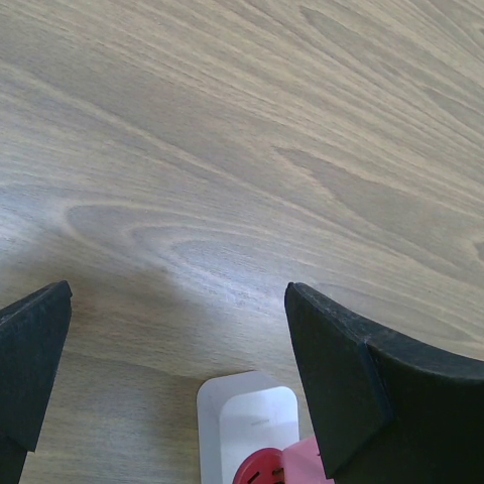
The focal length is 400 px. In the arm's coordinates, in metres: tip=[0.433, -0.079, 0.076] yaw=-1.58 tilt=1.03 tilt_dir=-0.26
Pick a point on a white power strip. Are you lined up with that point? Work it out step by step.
White power strip: pixel (247, 413)
Spot straight below the gripper: (139, 288)
Error right in the image ≈ 0.048 m
Error up in the image ≈ -0.062 m
Image right, in the arm's axes = (cos(yaw), sin(yaw)) = (cos(-1.58), sin(-1.58)) = (-0.009, -1.000)
Image up, in the arm's axes = (-sin(yaw), cos(yaw)) = (1.000, -0.009)
Move = error right · image right + error up · image up = 0.048 · (-0.009, -1.000) + (-0.062) · (1.000, -0.009) = (-0.062, -0.047) m
New position = tip + move = (0.433, -0.079) + (-0.062, -0.047) = (0.371, -0.126) m
Length of the move = √((-0.062)² + (-0.047)²) = 0.078 m
Lined up (within 0.02 m)? 0.078 ≥ 0.02, so no
